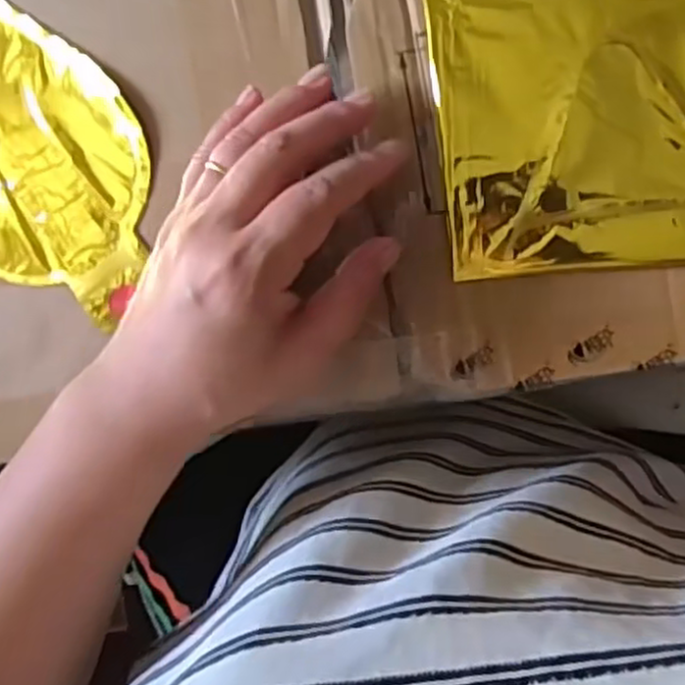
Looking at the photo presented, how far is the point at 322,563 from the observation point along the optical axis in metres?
0.268

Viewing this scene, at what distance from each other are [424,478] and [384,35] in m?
0.199

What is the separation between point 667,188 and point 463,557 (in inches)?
6.48

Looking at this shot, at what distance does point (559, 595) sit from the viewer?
0.769 ft

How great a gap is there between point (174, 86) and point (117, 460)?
0.162 meters

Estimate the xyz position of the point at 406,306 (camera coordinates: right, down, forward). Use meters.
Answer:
(0.030, -0.019, 0.324)

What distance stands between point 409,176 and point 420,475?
135mm

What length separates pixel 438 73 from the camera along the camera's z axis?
29.4cm

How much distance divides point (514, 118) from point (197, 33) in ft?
0.492

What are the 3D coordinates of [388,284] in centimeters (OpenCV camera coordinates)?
(2.2, -2.8, 32.3)

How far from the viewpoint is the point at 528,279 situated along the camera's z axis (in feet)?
1.017

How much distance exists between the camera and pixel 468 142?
0.296 meters

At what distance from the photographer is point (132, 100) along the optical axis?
0.327m

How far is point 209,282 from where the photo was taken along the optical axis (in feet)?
0.840

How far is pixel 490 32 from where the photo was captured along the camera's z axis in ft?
0.941

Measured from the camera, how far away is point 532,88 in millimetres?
287

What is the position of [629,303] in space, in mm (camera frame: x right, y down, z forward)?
(124, -18, 302)
